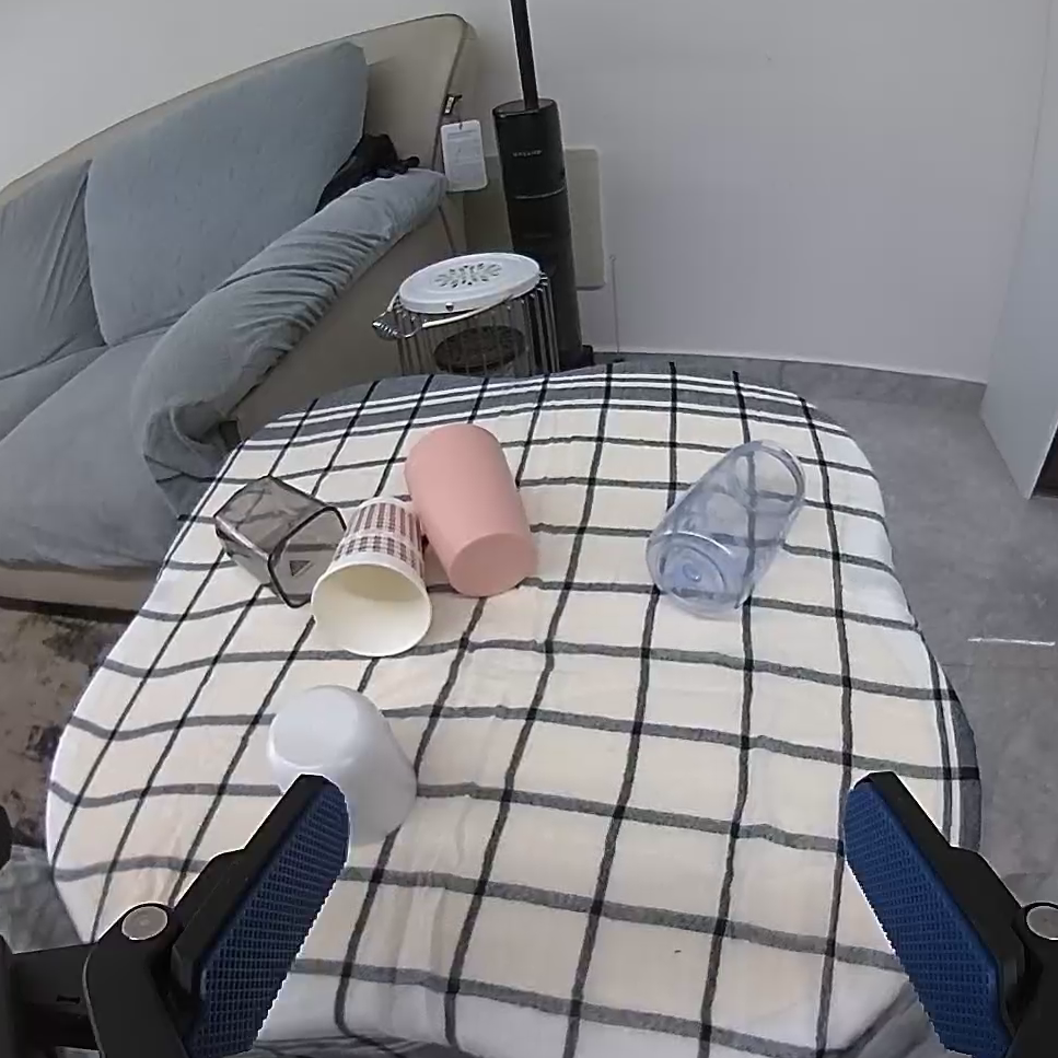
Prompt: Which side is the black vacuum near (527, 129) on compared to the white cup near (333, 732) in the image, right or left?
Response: Right.

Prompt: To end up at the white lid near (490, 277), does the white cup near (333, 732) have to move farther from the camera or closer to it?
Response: Farther.

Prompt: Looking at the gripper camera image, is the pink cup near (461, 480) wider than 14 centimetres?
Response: No.

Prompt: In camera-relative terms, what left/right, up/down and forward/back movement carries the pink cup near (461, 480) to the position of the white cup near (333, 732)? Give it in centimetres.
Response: 3.6 centimetres to the left, 13.6 centimetres down and 12.7 centimetres back.

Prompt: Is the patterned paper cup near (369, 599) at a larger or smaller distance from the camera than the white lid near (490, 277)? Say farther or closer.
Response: Closer.

